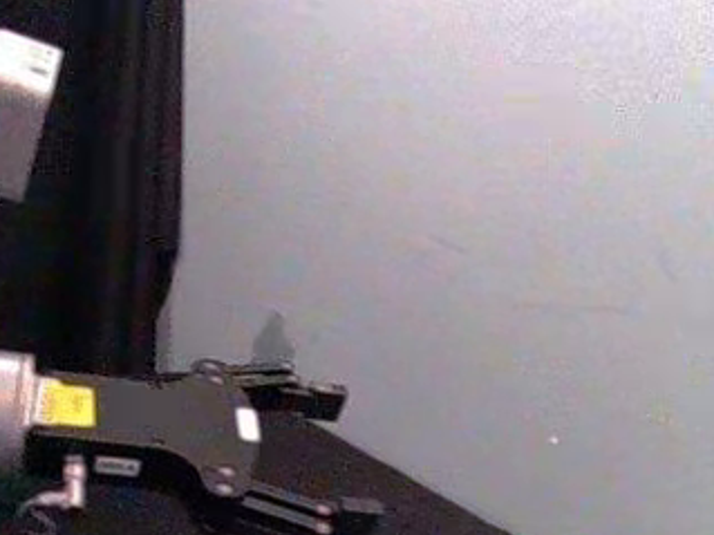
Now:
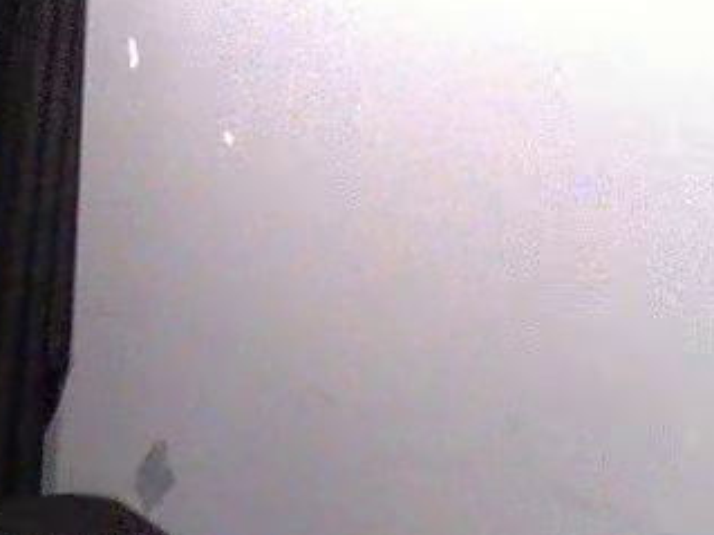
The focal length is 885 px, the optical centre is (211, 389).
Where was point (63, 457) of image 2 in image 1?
[177, 338]
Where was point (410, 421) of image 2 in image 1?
[547, 263]
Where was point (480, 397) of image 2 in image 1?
[626, 228]
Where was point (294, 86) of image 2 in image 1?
out of view
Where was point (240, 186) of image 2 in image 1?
[356, 37]
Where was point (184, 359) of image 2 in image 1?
[300, 226]
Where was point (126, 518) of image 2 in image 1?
hidden
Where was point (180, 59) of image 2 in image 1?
out of view
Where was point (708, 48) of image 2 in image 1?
out of view
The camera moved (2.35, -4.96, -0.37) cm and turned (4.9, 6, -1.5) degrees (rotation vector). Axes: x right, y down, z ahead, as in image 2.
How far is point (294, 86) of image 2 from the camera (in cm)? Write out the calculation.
In image 1: out of view, so can't triangulate
Depth ≈ 68.9 cm
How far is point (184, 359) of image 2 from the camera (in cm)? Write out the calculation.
In image 1: (300, 226)
Lens distortion: small
Corrected for the turn = (300, 226) rotated by (-4.9, -6, 1.5) degrees = (210, 305)
Shift in y = 305 - 359 = -54 px
Pixels from centre = 305 - 389 = -84 px
Depth = (focal length * move down - pixels from centre * move ahead) / shift = (885 * (-4.96) - (-84) * (-0.37)) / (-54) = (-4389.6 - 31.08) / (-54) = -4420.68 / (-54) = 81.9 cm
